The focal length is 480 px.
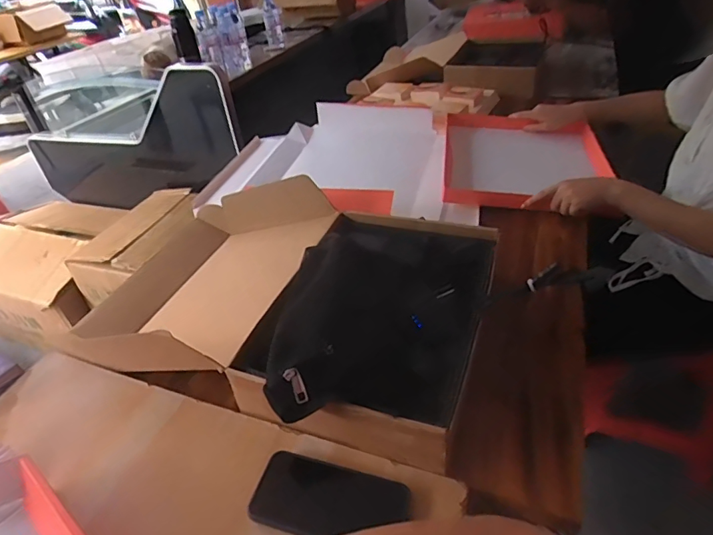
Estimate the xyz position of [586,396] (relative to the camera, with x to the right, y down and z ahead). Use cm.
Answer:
(59.2, 33.3, 124.0)

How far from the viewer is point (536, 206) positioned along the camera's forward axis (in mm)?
896

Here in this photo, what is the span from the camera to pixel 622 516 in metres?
1.366

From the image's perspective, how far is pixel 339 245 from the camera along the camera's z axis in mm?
652

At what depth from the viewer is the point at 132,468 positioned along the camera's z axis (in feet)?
1.705

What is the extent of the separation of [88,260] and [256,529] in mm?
1211

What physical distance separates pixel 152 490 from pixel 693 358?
116.4 centimetres

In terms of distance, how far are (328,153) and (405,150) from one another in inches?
8.32

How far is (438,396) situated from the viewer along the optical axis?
0.501 meters

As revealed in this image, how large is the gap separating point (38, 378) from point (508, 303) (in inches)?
25.13

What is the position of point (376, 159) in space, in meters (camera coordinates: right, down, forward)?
(0.052, -0.283, 1.253)

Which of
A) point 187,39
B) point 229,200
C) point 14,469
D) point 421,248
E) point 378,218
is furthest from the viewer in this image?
point 187,39

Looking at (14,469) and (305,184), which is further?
(305,184)

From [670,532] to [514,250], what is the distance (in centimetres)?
112.3

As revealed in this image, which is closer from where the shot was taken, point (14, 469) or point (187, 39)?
point (14, 469)

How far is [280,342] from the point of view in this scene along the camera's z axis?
1.675ft

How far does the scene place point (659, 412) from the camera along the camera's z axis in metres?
1.216

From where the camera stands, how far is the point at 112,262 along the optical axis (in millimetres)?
1399

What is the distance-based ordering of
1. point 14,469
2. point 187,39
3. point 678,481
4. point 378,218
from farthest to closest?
1. point 187,39
2. point 678,481
3. point 378,218
4. point 14,469

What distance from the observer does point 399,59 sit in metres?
1.781

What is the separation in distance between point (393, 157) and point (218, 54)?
33.50 inches

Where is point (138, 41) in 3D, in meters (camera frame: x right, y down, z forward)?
(-0.794, -0.824, 1.730)

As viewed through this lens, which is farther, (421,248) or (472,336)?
(421,248)
